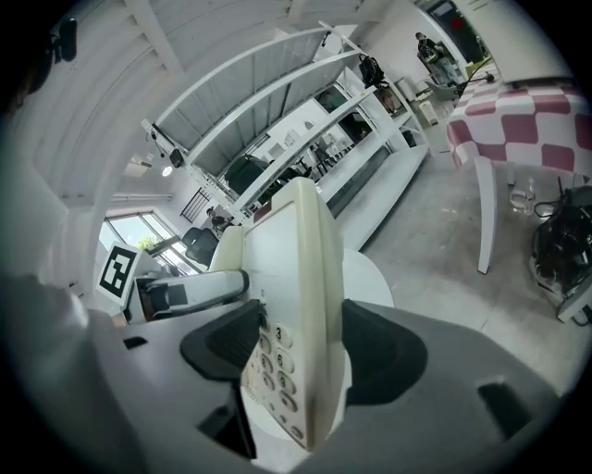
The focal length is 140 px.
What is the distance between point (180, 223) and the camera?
556.6 centimetres

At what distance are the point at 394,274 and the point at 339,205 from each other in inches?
40.53

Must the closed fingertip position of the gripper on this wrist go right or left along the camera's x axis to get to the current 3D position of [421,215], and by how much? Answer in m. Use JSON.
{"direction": "right", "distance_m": 1.016}

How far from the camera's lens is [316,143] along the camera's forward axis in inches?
89.16

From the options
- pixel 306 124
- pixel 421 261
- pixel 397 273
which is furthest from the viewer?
pixel 306 124

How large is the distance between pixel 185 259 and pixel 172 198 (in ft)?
10.923

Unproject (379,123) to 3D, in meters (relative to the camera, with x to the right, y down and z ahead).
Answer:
(1.087, -1.452, 1.405)

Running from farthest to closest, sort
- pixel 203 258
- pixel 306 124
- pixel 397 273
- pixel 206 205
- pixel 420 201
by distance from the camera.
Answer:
1. pixel 206 205
2. pixel 306 124
3. pixel 203 258
4. pixel 420 201
5. pixel 397 273

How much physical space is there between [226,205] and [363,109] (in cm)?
205.6

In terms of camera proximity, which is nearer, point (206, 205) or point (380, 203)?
point (380, 203)

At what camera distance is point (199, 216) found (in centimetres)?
625.5

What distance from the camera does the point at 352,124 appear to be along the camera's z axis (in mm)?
3469

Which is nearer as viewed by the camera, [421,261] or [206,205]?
[421,261]

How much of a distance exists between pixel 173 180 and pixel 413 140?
28.405 feet

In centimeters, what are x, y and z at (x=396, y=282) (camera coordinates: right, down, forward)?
(64.8, 32.5, 77.7)

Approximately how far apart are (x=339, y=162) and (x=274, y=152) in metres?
6.200

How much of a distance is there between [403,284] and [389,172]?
1.260m

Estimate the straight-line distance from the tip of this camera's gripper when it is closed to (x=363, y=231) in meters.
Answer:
1.139

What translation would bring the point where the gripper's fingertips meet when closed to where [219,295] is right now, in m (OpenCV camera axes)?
(-0.067, 0.007, 0.010)

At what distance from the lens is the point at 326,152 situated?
2.269m

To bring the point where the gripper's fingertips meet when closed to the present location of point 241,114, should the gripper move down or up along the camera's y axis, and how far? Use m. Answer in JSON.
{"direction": "up", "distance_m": 0.807}

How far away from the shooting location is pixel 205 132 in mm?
1099

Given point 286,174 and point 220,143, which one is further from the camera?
point 286,174

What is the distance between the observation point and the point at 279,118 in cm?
123.6

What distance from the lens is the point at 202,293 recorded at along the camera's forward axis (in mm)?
110

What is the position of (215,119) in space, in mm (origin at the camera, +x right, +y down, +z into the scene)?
(-826, -1137, 1048)

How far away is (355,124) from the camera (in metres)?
3.501
